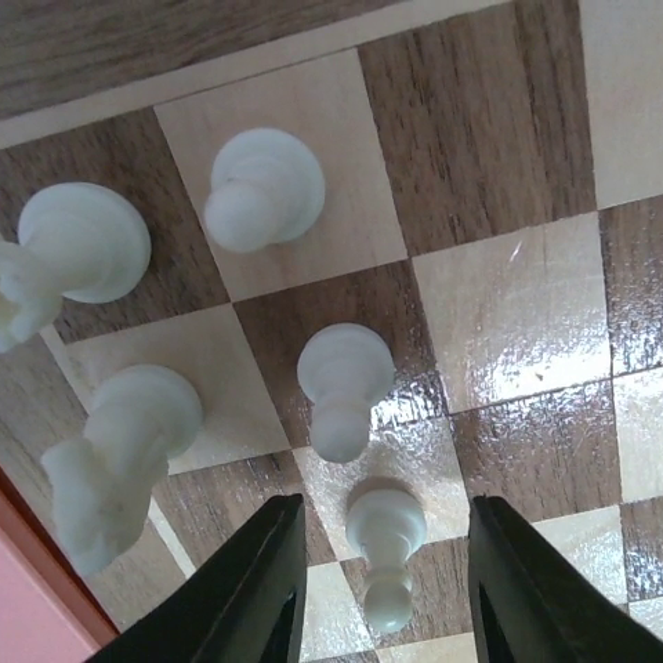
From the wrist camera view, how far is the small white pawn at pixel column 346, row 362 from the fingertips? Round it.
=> Approximately 3 centimetres.
